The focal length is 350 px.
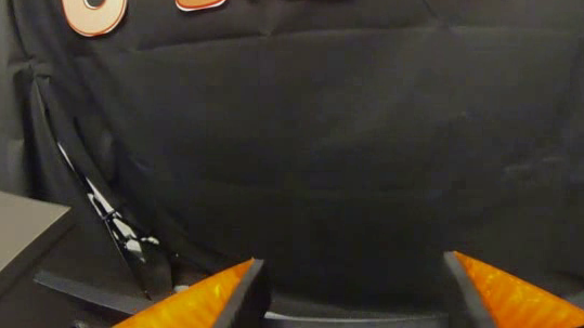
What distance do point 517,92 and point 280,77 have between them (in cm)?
48.3

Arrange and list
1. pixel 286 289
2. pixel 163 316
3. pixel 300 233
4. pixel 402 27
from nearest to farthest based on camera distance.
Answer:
pixel 163 316 → pixel 402 27 → pixel 300 233 → pixel 286 289

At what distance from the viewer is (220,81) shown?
724mm

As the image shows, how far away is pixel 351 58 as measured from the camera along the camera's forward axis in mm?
624

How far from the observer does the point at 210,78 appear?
28.56 inches

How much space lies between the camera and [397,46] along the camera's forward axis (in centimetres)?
58.7

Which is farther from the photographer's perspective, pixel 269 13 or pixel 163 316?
pixel 269 13

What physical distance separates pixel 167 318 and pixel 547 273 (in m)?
1.130

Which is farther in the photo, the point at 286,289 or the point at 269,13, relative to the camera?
the point at 286,289

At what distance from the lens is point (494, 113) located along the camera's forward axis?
0.607 meters

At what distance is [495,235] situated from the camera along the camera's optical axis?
780 mm

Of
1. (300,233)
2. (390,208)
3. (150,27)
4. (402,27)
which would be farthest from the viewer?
(300,233)

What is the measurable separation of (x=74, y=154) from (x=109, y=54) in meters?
0.440

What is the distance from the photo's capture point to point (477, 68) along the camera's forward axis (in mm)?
568

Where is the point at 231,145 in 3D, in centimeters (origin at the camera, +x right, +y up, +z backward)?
(-14.4, 4.7, -81.7)

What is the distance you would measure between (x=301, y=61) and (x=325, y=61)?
4.8cm

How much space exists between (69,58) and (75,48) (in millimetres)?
60

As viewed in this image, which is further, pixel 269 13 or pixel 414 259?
pixel 414 259

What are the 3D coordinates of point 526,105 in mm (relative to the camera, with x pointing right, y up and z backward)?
(467, 123, -578)

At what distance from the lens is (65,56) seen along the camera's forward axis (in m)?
0.825

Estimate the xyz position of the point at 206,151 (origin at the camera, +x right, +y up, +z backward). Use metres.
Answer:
(-0.213, 0.032, -0.851)

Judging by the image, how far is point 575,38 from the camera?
46.8 centimetres

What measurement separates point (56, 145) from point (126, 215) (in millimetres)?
378
